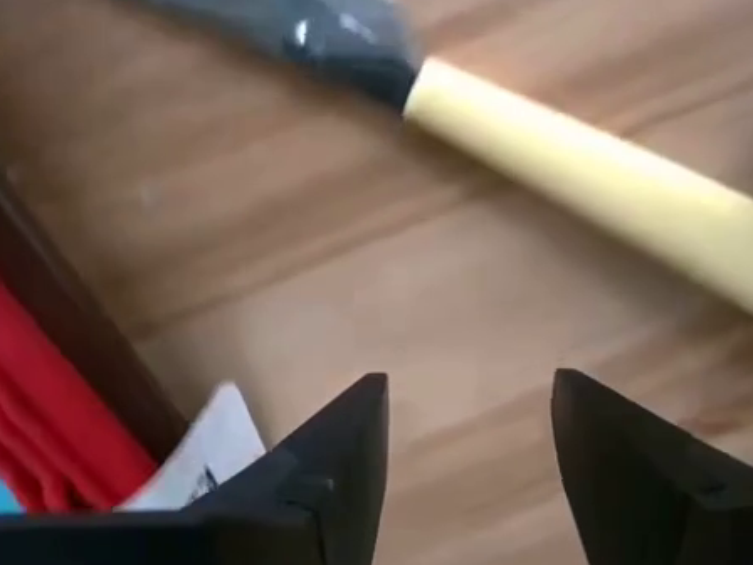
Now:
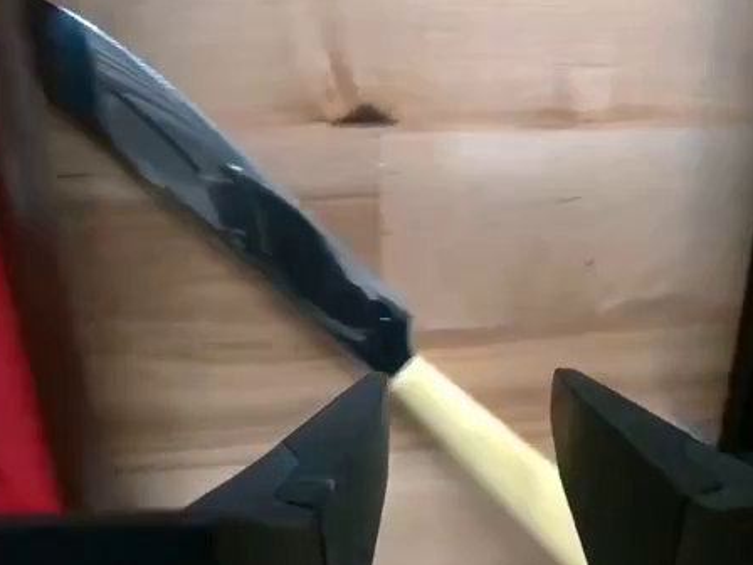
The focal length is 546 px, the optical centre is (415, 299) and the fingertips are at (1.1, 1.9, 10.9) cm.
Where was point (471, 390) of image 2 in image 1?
[527, 90]
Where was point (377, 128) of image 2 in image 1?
out of view
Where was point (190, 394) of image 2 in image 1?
[183, 212]
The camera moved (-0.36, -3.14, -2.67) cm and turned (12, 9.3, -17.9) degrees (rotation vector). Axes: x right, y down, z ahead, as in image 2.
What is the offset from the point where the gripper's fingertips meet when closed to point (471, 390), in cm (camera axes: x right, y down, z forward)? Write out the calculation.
Match in image 1: (527, 90)
Lens distortion: small
Corrected for the turn = (527, 90) rotated by (-12, -9.3, 17.9) degrees = (472, 242)
Parallax in y = 242 - 390 = -148 px
Pixels from centre = 242 - 299 = -57 px
Depth = (focal length × move down - pixels from centre × move ahead) / parallax = (546 × (-3.14) - (-57) × (-2.67)) / (-148) = (-1714.44 - 152.19) / (-148) = -1866.63 / (-148) = 12.6 cm
Right of the camera = (x - centre x) × depth / focal length = (471 - 415) × 12.6 / 546 = 1.3 cm
Down from the camera = (y - centre y) × depth / focal length = (390 - 299) × 12.6 / 546 = 2.1 cm
From the fingertips = (right, down, depth) - fingertips = (1.3, 2.1, 12.6) - (1.1, 1.9, 10.9) = (0.2, 0.2, 1.7) cm
If I closed now, would that point be between the fingertips? maybe
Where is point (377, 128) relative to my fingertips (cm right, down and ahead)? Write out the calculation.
Match in image 1: out of view, so can't triangulate
Depth ≈ 10.7 cm
Right of the camera = (x - centre x) × depth / focal length = (377 - 415) × 10.7 / 546 = -0.7 cm
Down from the camera = (y - centre y) × depth / focal length = (128 - 299) × 10.7 / 546 = -3.4 cm
From the fingertips = (right, down, depth) - fingertips = (-0.7, -3.4, 10.7) - (1.1, 1.9, 10.9) = (-1.8, -5.3, -0.2) cm
If I closed now, would that point be between the fingertips? no
